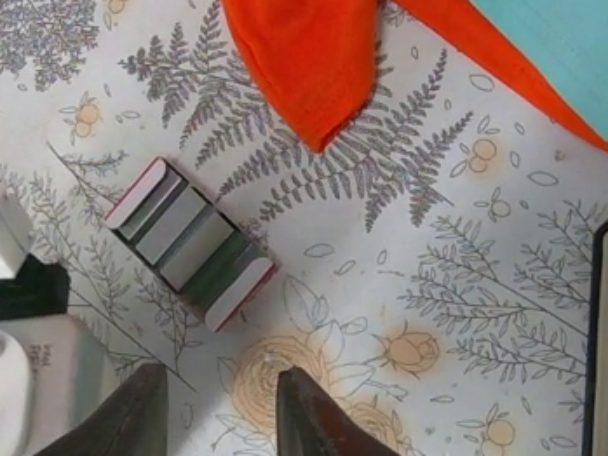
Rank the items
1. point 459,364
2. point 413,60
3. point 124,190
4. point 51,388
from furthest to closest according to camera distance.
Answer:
point 124,190 > point 413,60 > point 459,364 > point 51,388

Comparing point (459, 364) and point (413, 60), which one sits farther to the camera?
point (413, 60)

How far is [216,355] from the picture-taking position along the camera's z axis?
31.9cm

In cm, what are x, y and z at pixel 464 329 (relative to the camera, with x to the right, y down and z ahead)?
(6.1, 4.0, 29.7)

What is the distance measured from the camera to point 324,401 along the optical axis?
0.120 metres

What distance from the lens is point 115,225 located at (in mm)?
326

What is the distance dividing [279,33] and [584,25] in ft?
0.379

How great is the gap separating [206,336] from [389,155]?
10.8 centimetres

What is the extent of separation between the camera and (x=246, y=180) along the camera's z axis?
0.328 metres

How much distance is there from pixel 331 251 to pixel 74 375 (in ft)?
0.534

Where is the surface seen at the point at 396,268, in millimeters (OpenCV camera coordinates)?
(36, 17, 307)

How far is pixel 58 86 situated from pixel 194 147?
7.9 cm

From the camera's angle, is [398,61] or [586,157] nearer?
[586,157]

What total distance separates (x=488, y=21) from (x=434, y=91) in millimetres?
32

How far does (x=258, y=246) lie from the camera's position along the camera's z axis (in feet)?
1.055

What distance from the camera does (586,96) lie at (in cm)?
28.6

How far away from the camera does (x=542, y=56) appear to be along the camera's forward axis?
11.65 inches

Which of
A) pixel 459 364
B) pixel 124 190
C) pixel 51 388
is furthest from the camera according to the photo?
pixel 124 190

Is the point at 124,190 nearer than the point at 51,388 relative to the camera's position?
No

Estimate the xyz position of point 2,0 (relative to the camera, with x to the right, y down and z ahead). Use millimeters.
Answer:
(-151, -113, 371)

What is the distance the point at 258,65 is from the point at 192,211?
6.7cm

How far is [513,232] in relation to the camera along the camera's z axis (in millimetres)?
299

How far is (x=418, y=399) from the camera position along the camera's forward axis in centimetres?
29.8
